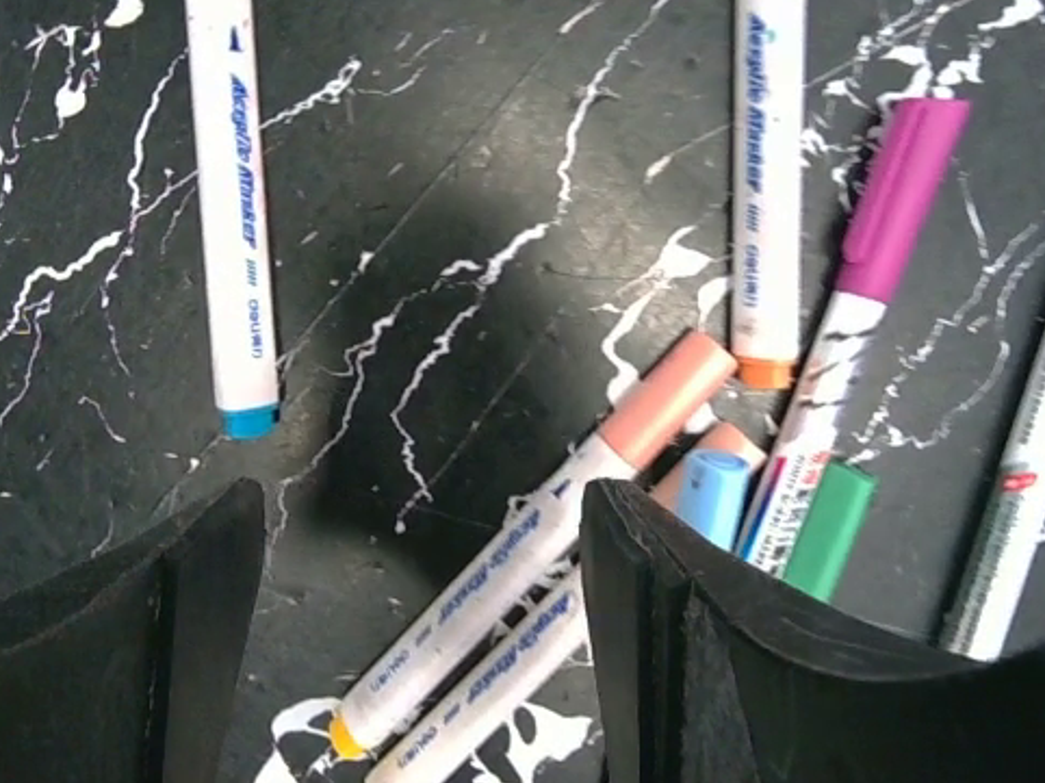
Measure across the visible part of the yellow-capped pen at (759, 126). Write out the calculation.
Real size ≈ 1.2 cm
Endpoints: (735, 126), (800, 128)
Size in pixels = sqrt((800 - 735)^2 + (128 - 126)^2) = 65 px
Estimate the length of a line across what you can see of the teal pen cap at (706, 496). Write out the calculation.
Real size ≈ 1.2 cm
Endpoints: (679, 491), (743, 505)
Size in pixels = sqrt((743 - 679)^2 + (505 - 491)^2) = 66 px
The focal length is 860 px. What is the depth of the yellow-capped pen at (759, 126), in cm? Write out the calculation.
Depth = focal length * real size / size in pixels = 860 * 1.2 / 65 = 15.9 cm
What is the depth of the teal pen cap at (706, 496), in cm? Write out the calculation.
Depth = focal length * real size / size in pixels = 860 * 1.2 / 66 = 15.6 cm
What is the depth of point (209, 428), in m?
0.19
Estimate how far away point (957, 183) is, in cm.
17.3
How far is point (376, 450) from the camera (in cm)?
18.7
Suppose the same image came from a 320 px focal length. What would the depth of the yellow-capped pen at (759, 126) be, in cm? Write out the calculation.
Depth = focal length * real size / size in pixels = 320 * 1.2 / 65 = 5.9 cm
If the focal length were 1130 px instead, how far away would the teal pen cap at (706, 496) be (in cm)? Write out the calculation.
Depth = focal length * real size / size in pixels = 1130 * 1.2 / 66 = 20.5 cm
